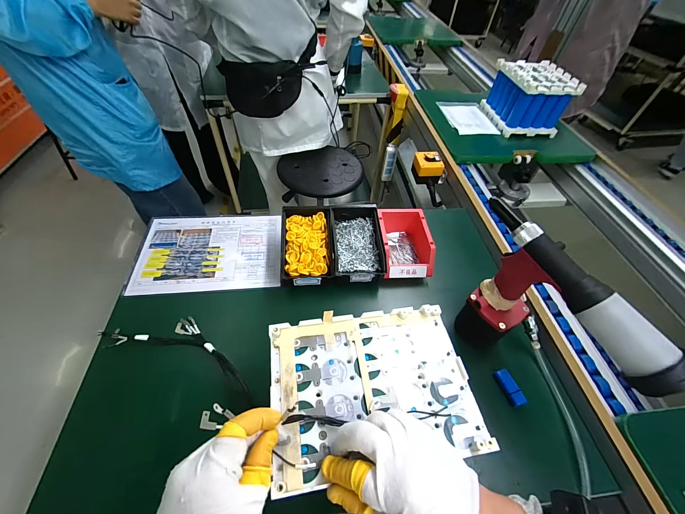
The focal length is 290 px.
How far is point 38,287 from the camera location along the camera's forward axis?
1.798m

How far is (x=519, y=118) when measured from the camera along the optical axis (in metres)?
0.913

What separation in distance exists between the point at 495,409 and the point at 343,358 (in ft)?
1.033

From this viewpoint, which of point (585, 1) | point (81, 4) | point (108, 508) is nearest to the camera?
point (108, 508)

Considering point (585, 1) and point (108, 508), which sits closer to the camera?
point (108, 508)

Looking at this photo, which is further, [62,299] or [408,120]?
[62,299]

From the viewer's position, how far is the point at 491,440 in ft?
1.012

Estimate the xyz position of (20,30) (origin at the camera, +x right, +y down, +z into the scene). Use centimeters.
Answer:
(-72.2, -50.8, 64.4)

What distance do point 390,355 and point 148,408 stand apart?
397 millimetres

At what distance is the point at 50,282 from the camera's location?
6.049 feet

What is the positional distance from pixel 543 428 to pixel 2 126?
2834 mm

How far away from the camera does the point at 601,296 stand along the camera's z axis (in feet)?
1.104

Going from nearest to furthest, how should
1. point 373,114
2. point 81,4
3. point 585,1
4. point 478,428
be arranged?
point 478,428 < point 81,4 < point 585,1 < point 373,114

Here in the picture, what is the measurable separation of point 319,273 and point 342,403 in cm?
28.1

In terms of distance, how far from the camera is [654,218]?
78.0 centimetres

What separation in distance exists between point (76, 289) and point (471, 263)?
8.097ft

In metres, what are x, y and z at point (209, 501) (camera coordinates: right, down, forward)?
(-0.099, 0.182, 0.214)

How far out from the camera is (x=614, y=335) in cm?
34.2

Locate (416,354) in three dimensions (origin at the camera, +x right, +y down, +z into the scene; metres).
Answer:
(0.096, 0.127, 0.373)

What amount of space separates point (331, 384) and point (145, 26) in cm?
145.3

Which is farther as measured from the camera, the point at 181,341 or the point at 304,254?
the point at 304,254

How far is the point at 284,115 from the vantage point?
3.136ft

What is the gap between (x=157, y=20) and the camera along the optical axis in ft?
3.594
